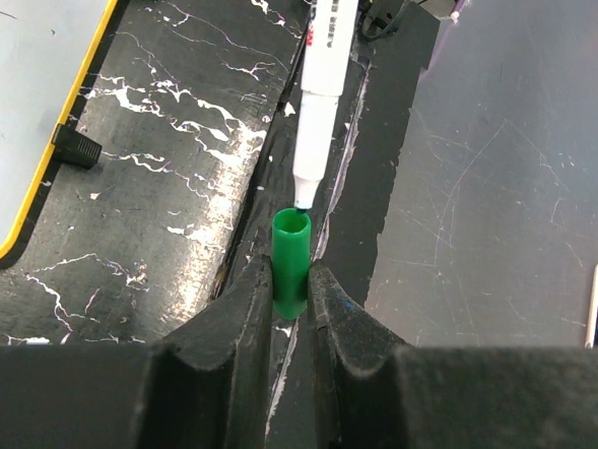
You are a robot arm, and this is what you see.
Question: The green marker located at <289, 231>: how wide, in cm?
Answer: 1.1

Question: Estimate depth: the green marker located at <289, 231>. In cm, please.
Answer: 13.0

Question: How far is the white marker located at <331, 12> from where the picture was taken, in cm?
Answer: 9.1

